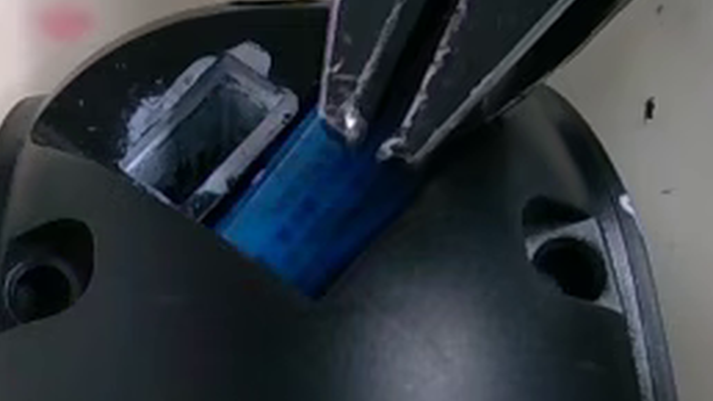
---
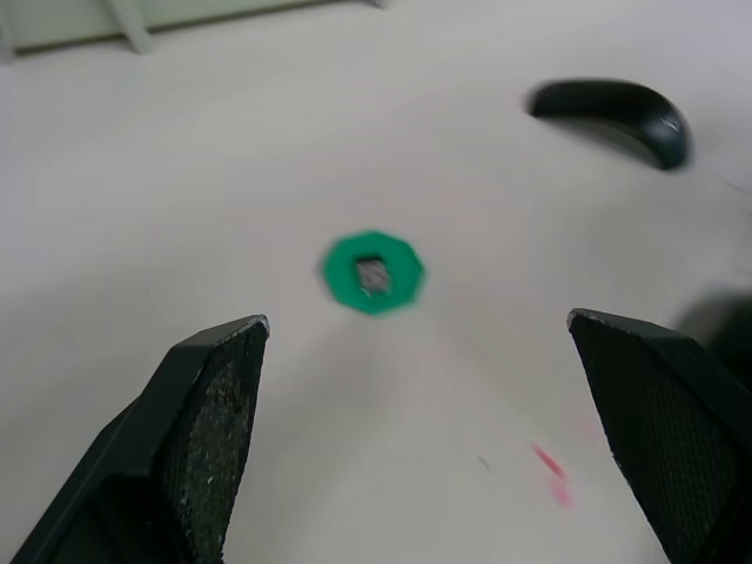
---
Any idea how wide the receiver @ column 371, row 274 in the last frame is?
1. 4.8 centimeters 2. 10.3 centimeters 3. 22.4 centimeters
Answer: 1
